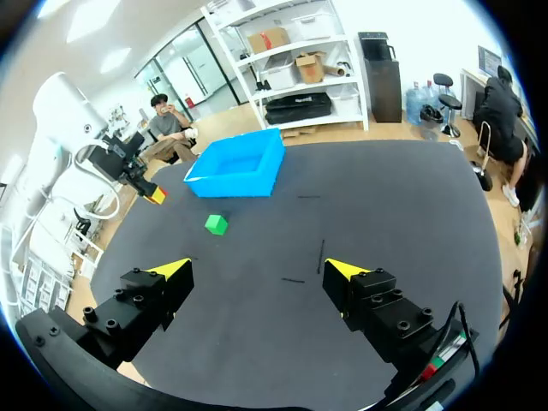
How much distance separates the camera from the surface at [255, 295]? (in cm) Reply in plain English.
Along the camera's viewing axis, the surface at [255, 295] is 26 cm out.
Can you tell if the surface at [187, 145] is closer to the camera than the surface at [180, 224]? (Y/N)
N
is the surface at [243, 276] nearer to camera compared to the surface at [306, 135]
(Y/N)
Y
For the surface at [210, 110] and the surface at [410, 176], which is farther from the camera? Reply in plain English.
Looking at the surface at [210, 110] and the surface at [410, 176], the one further back is the surface at [210, 110].
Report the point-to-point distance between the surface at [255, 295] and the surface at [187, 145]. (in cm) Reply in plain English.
A straight line from the surface at [255, 295] to the surface at [187, 145] would be 181 cm long.
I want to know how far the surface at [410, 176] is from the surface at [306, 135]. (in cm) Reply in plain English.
The distance from the surface at [410, 176] to the surface at [306, 135] is 167 cm.
